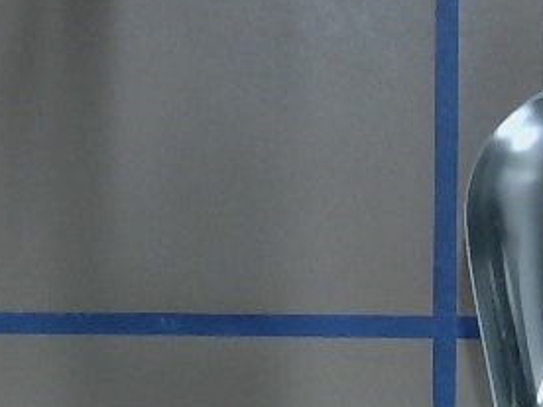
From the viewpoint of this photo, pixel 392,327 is 39.3 centimeters away.
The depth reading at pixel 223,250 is 40.5 centimeters.
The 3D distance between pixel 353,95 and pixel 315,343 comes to 11.1 centimeters.
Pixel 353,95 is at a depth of 41.1 centimeters.
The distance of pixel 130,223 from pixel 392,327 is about 12.5 centimeters.
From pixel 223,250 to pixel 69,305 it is 7.3 centimeters.
